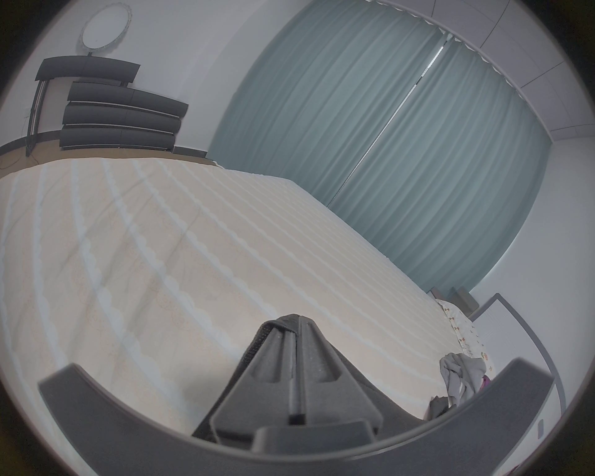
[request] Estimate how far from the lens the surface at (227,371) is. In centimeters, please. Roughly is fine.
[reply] 12 centimeters
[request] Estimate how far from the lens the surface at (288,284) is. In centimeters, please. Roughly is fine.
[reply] 28 centimeters
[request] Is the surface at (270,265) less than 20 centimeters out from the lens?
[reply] no
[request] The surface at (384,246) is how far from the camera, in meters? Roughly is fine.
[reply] 1.32 meters
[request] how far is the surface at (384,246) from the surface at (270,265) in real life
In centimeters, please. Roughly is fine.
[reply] 132 centimeters
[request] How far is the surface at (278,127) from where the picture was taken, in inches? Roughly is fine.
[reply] 53 inches
